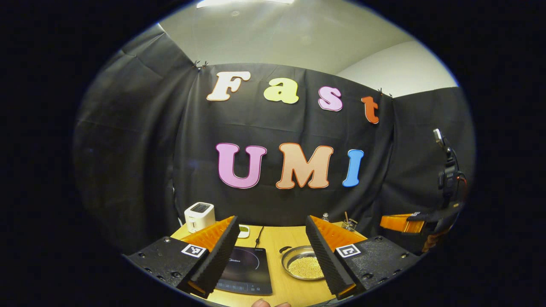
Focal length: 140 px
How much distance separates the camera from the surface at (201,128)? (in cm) 73.9 cm.
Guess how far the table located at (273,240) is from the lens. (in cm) 61.1 cm.
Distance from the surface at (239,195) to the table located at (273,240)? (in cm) 35.7 cm.
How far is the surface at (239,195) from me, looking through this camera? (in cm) 75.5 cm.
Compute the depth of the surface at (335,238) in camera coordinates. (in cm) 8.9 cm.
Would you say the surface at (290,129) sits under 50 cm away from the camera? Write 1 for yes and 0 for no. 0
